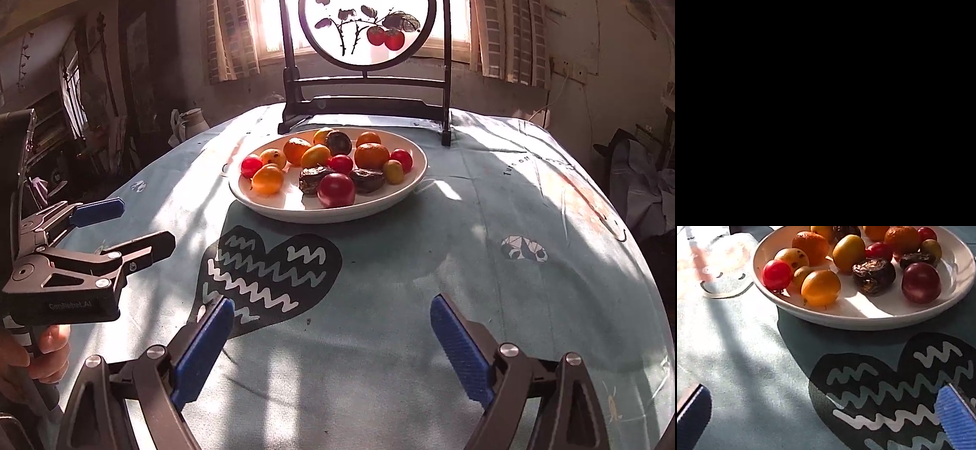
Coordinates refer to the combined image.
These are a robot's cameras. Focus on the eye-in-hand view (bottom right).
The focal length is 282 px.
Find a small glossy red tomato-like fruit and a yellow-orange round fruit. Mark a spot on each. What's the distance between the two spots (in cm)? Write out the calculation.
Small glossy red tomato-like fruit: at (776, 274), depth: about 27.4 cm
Yellow-orange round fruit: at (820, 288), depth: about 25.4 cm
Difference across the image: about 4.6 cm
Depth difference = 27.4 - 25.4 = 2.0 cm
Distance = sqrt(difference across the image^2 + depth difference^2) = sqrt(4.6^2 + 2.0^2) = 5.0 cm
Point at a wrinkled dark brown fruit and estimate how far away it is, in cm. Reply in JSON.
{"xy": [873, 276], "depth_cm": 27.5}
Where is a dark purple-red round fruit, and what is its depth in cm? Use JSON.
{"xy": [920, 282], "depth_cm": 24.7}
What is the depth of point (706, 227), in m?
0.485
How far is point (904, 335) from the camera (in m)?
0.243
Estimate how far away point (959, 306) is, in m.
0.271
